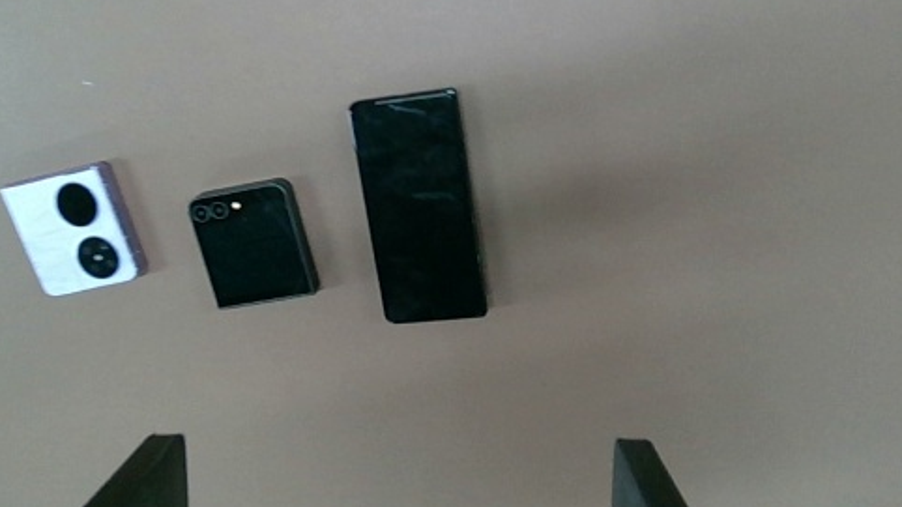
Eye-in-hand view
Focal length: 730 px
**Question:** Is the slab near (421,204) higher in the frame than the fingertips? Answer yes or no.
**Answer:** yes

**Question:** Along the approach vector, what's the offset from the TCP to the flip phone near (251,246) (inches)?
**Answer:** 13.0 in

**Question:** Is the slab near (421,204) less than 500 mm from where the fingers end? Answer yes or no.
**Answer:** yes

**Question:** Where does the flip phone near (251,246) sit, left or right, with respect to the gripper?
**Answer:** left

